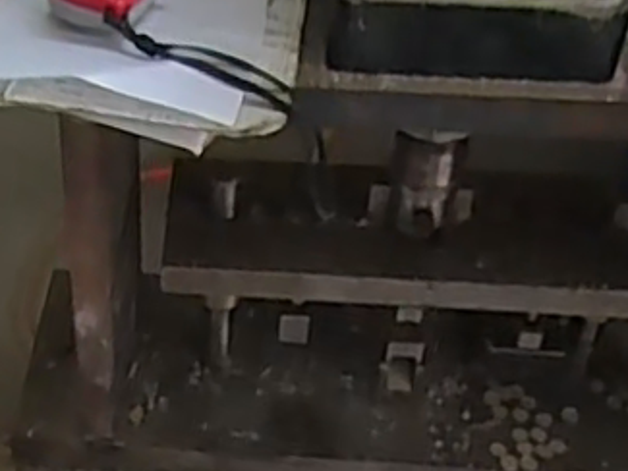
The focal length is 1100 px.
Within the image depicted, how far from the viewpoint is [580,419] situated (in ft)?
2.469

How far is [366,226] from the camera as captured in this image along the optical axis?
679 millimetres

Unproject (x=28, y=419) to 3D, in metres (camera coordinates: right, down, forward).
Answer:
(-0.194, 0.126, 0.728)

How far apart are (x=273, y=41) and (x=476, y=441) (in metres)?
0.321

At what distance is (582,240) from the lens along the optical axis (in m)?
0.692

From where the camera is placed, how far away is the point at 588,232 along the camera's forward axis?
2.272 feet

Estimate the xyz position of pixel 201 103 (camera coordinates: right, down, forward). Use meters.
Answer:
(-0.051, -0.059, 0.490)

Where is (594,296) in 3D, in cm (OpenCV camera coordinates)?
(16.0, 3.5, 66.5)

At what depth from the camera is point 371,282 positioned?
647 mm

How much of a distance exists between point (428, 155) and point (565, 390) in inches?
8.72

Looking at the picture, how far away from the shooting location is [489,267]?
0.663 metres

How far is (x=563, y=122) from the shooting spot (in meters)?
0.557

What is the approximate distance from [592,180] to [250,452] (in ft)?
0.893

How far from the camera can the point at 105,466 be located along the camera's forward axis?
709 millimetres

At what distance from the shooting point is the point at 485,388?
30.52 inches

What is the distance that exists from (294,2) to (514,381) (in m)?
0.336
